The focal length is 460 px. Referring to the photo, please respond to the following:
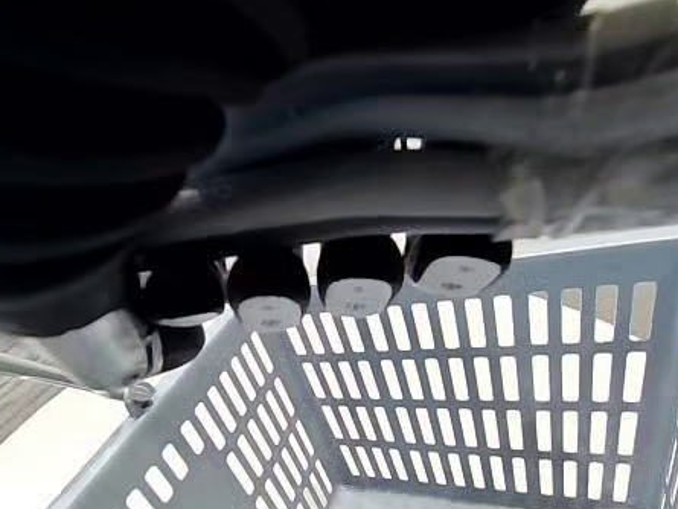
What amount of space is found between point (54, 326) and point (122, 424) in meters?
0.155

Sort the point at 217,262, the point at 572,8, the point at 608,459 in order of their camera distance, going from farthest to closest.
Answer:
the point at 608,459, the point at 217,262, the point at 572,8

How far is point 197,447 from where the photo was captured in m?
0.229

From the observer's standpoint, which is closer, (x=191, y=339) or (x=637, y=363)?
(x=191, y=339)

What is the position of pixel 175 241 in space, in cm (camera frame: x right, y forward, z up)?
(-3.0, 8.2, 0.3)

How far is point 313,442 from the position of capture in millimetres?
323

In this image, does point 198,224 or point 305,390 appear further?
point 305,390

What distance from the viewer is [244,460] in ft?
0.851

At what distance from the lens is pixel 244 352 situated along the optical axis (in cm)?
27.4

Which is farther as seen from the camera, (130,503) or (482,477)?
(482,477)

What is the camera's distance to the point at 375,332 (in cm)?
28.8

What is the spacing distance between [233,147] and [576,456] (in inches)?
11.68

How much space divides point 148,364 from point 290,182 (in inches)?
1.95

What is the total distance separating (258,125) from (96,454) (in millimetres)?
182

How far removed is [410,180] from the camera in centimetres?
7.4

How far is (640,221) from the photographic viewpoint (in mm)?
77

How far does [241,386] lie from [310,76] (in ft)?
0.764

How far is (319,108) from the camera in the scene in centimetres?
6.9

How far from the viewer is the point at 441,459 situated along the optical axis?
31.7cm

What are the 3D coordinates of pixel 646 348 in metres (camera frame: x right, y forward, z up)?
(0.147, 0.243, -0.047)

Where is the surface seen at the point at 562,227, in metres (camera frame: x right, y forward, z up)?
(0.034, 0.078, 0.004)

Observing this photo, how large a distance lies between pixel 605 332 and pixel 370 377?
0.428ft

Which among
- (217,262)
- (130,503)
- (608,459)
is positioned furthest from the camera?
(608,459)
